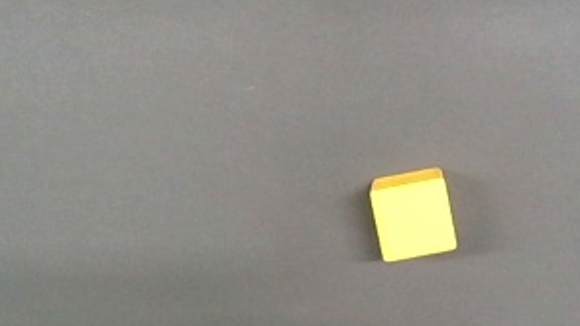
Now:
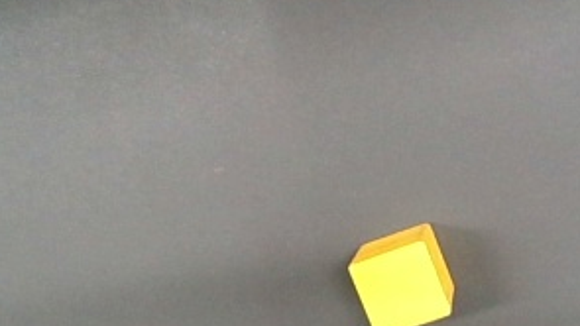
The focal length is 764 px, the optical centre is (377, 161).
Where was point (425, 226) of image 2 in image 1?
[437, 169]
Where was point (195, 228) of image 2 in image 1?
[216, 141]
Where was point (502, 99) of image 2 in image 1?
[524, 67]
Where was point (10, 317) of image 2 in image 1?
[9, 202]
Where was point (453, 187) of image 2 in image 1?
[466, 139]
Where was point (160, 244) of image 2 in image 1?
[178, 151]
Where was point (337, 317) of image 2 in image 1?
[338, 244]
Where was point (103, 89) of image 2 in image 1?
out of view
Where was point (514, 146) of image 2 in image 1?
[527, 111]
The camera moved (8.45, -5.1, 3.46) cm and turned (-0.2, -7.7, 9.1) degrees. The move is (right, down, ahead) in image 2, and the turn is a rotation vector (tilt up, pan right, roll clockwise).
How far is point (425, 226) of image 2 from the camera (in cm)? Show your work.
Same point in image 1: (437, 169)
Lens distortion: small
Without the rotation = (437, 169) rotated by (0.2, 7.7, -9.1) degrees = (542, 148)
Shift in x = 542 − 425 = 117 px
Pixels from centre = 542 − 377 = 165 px
Depth = (focal length × move right − pixels from centre × move ahead) ÷ shift = (764 × 8.45 − 165 × 3.46) ÷ 117 = (6455.8 − 570.9) ÷ 117 = 5884.9 ÷ 117 = 50.3 cm
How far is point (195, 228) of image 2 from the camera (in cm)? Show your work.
Same point in image 1: (216, 141)
Lens distortion: small
Without the rotation = (216, 141) rotated by (0.2, 7.7, -9.1) degrees = (319, 156)
Shift in x = 319 − 195 = 124 px
Pixels from centre = 319 − 377 = -58 px
Depth = (focal length × move right − pixels from centre × move ahead) ÷ shift = (764 × 8.45 − (-58) × 3.46) ÷ 124 = (6455.8 − (-200.68)) ÷ 124 = 6656.48 ÷ 124 = 53.7 cm
